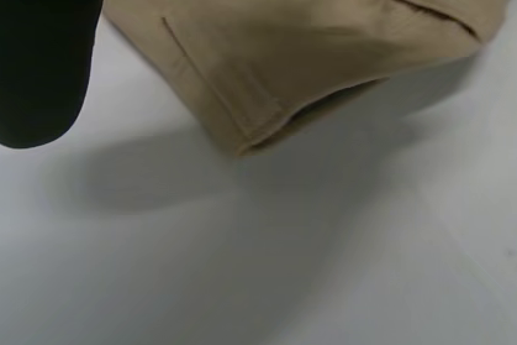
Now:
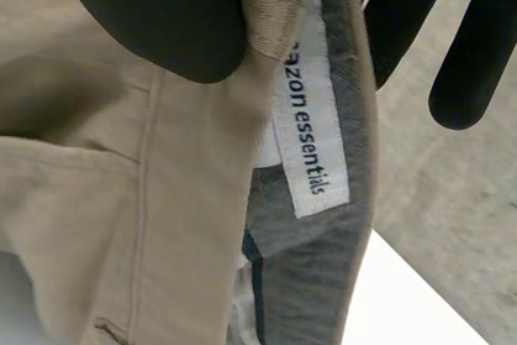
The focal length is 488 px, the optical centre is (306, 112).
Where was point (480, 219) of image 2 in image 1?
out of view
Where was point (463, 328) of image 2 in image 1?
out of view
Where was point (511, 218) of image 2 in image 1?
out of view
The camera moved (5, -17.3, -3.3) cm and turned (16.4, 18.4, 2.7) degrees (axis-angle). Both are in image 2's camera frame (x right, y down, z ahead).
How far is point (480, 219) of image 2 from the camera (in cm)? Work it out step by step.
In image 1: out of view, so can't triangulate
Depth ≈ 67.2 cm
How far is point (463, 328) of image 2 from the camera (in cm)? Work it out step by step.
In image 1: out of view, so can't triangulate
Depth ≈ 65.4 cm
